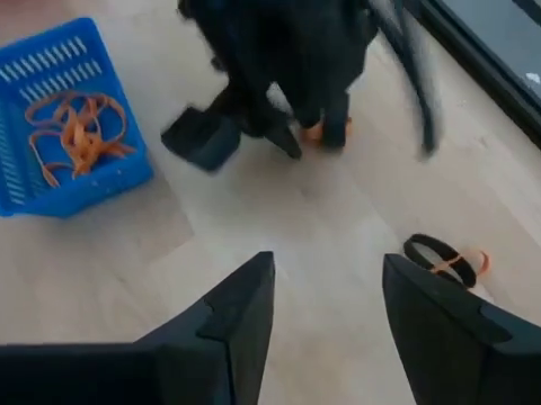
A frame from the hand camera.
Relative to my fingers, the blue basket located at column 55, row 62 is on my left.
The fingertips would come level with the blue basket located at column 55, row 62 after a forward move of 258 mm.
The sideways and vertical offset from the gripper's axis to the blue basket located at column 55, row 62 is 230 mm left and 63 mm up.
